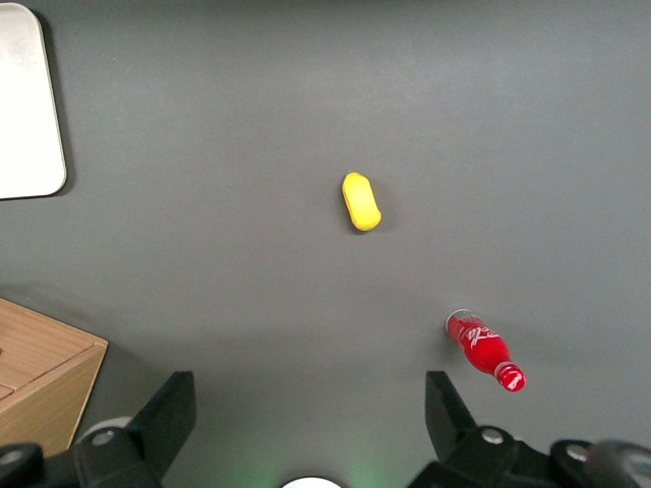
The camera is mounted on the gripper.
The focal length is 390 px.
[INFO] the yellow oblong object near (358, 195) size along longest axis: 0.086 metres.
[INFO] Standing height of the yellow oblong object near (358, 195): 0.051 metres.
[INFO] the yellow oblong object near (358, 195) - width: 0.040 metres.
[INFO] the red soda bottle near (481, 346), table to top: 0.194 metres.
